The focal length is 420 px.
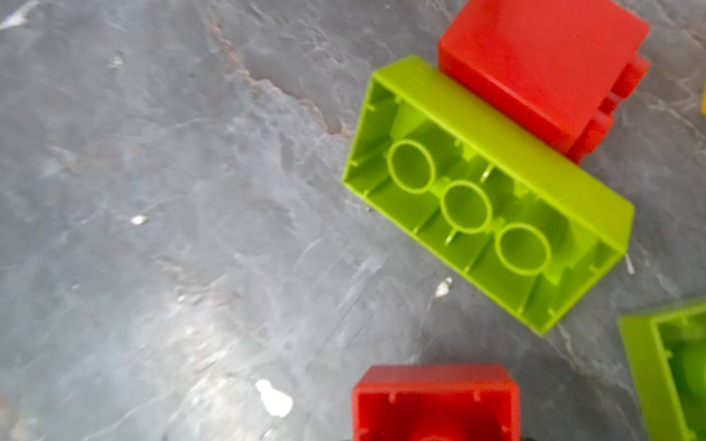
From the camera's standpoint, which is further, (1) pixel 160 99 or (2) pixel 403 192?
(1) pixel 160 99

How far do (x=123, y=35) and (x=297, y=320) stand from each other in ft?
0.34

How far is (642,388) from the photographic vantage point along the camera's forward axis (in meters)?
0.09

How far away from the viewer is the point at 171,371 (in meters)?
0.13

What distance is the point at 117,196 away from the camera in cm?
14.4

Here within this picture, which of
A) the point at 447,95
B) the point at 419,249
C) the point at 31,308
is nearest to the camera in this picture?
the point at 447,95

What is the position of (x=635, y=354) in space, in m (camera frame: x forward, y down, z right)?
(0.092, 0.031, 0.070)

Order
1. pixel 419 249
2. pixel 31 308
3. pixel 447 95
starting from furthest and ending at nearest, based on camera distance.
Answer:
pixel 31 308
pixel 419 249
pixel 447 95

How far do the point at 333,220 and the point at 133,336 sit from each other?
0.211 feet

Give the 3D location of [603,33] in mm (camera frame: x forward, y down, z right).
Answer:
(87, -40, 57)

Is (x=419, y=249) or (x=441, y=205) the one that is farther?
(x=419, y=249)

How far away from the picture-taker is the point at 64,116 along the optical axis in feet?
0.50

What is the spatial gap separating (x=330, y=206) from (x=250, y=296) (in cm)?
3.3

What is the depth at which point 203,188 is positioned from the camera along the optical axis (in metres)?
0.14

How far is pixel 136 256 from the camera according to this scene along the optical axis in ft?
0.46

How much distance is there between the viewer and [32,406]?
13.7 cm

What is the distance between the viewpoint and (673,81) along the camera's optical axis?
110mm

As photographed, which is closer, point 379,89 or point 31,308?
point 379,89

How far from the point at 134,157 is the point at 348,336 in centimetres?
8.4

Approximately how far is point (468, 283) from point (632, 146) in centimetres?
6.1

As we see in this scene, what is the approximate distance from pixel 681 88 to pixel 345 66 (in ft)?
0.34

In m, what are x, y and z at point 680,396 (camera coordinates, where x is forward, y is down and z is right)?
(0.085, 0.039, 0.076)

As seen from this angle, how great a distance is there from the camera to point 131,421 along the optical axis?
13.0 centimetres
